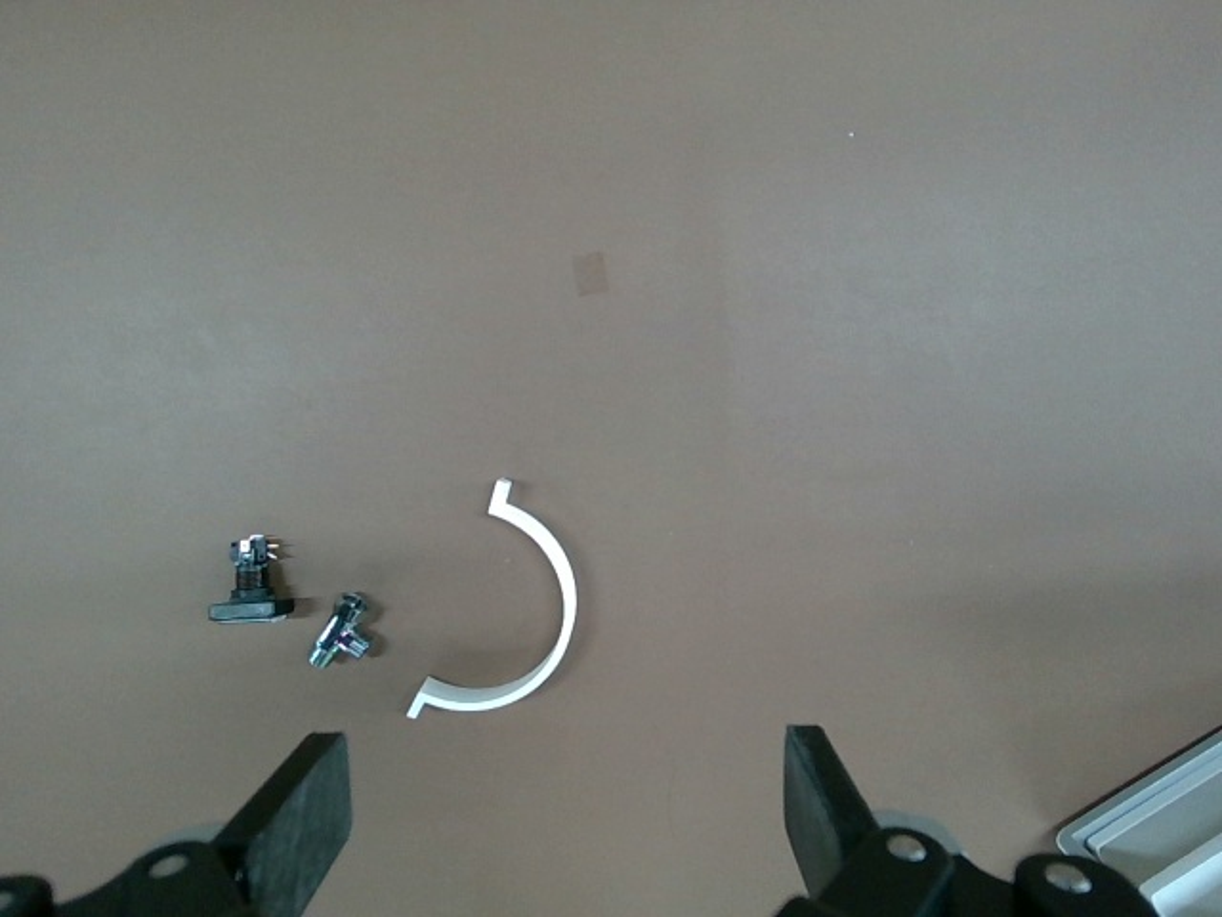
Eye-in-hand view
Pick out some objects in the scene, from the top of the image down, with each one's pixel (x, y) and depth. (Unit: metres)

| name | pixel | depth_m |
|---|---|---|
| silver metal fitting | [340, 633] | 0.560 |
| white curved plastic part | [434, 692] | 0.561 |

